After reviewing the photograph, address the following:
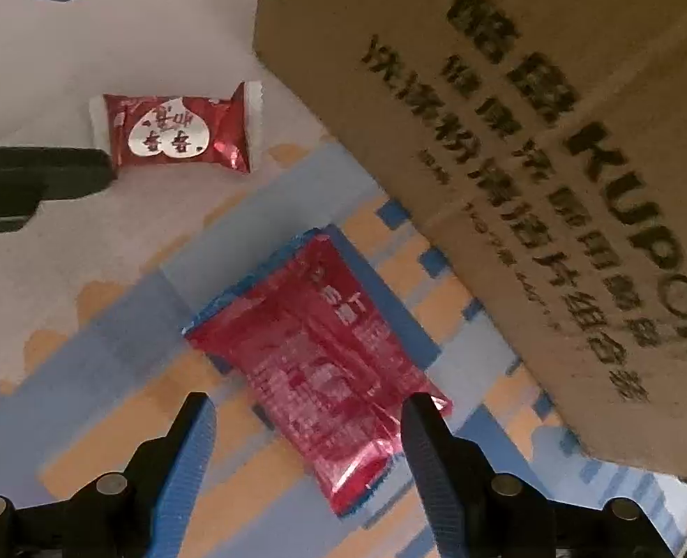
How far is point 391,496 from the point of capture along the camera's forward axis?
0.446 feet

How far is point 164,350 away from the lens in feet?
0.420

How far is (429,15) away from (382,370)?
0.100 meters

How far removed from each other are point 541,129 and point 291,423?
10.1cm

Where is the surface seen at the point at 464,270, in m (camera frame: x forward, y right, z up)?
(0.152, 0.044, 0.003)

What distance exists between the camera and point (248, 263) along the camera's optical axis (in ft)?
0.465

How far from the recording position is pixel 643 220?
7.5 cm

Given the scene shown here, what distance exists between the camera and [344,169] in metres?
0.158

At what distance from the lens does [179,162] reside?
0.140 meters

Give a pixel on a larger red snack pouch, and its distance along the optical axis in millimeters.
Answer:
(319, 356), 124 millimeters

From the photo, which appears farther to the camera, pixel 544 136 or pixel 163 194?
pixel 163 194

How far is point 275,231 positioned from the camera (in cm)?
14.6

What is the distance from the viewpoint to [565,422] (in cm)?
16.0

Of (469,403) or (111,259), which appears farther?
(469,403)

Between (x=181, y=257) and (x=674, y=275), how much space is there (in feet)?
0.465

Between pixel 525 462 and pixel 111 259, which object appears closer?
pixel 111 259

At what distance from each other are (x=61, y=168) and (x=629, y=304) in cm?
13.8

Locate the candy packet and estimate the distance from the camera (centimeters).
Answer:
[177, 134], 12.6 centimeters

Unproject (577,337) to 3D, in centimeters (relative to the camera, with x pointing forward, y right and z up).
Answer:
(11.9, 7.3, -1.8)
